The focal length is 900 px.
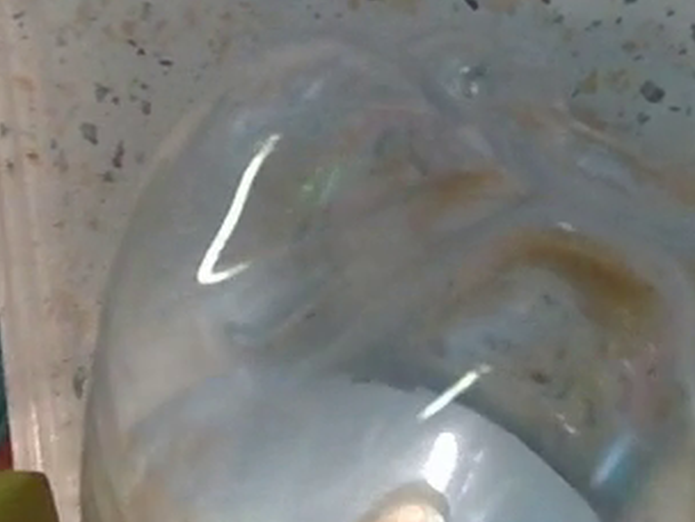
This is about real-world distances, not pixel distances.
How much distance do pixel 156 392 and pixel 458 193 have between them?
0.035 m

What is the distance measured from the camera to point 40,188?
0.126m

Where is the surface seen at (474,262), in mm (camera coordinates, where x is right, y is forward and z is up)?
(12, 86, 0)

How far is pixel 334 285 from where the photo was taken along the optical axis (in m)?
0.088

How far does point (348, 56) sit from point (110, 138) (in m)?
0.036

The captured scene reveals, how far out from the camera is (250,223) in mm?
93

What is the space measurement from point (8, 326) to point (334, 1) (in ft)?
0.232

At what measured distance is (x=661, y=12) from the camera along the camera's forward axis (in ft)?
0.291

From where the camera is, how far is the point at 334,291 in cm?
8.7

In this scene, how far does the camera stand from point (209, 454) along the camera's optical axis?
0.261 feet

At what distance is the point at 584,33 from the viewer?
0.302 feet

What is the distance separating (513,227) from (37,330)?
78mm

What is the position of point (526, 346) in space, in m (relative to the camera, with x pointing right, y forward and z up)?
(0.016, 0.079, -0.007)

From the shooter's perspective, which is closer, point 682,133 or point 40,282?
point 682,133

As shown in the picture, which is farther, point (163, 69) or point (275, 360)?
point (163, 69)

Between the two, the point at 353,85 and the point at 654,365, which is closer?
the point at 654,365

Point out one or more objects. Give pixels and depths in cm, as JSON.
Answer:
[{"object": "blue-labelled bottle", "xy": [526, 429], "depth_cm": 7.4}]

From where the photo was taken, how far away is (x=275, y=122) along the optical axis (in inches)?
3.93
